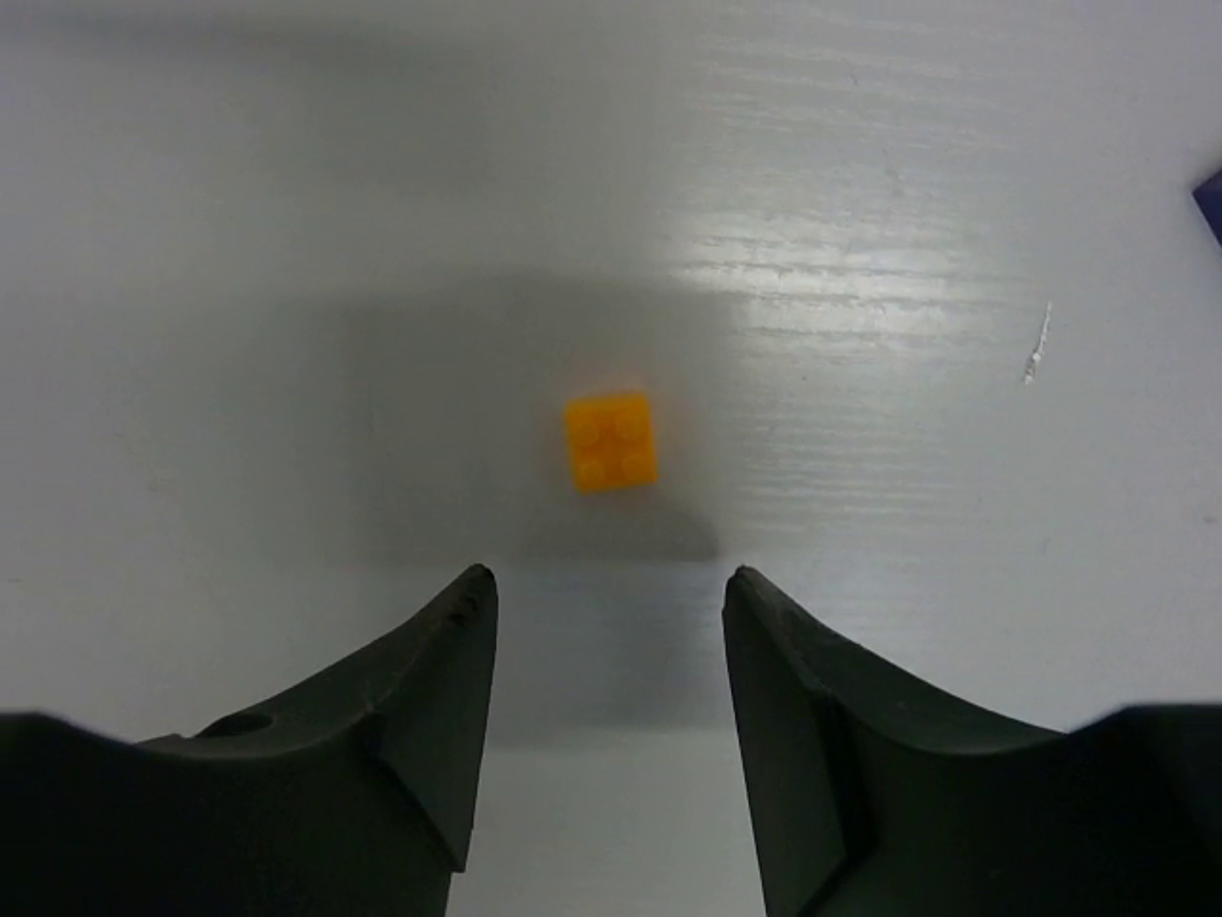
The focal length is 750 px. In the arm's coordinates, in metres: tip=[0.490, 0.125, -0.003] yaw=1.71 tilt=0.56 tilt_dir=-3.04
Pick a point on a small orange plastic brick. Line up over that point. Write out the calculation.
Small orange plastic brick: at (608, 430)
Going straight down, the gripper lands at: (609, 561)
Offset right in the picture ≈ 0.000 m
Offset up in the picture ≈ 0.030 m
Picture right, in the arm's axes = (cos(yaw), sin(yaw)) = (cos(1.71), sin(1.71)) = (-0.139, 0.990)
Picture up, in the arm's axes = (-sin(yaw), cos(yaw)) = (-0.990, -0.139)
Move = offset right × picture right + offset up × picture up = 0.000 × (-0.139, 0.990) + 0.030 × (-0.990, -0.139) = (-0.030, -0.004) m
New position = tip + move = (0.490, 0.125) + (-0.030, -0.004) = (0.460, 0.121) m
Length of the move = √((-0.030)² + (-0.004)²) = 0.030 m
Lined up before moving (within 0.02 m)? 0.030 ≥ 0.02, so no
